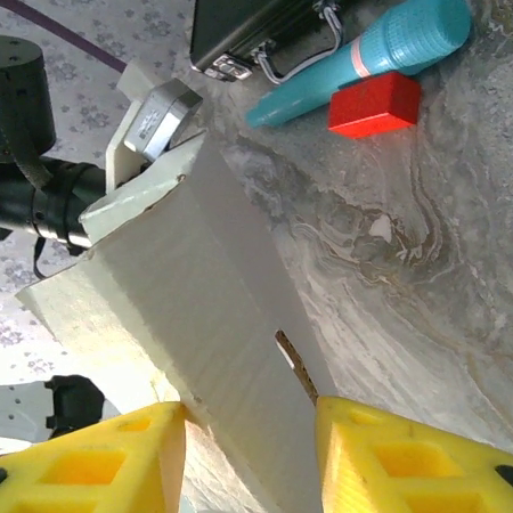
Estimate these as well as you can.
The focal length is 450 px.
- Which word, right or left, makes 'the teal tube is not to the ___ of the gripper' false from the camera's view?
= right
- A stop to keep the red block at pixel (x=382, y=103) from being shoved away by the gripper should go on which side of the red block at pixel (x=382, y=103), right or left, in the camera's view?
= right
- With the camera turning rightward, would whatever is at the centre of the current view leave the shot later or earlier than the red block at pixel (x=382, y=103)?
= earlier
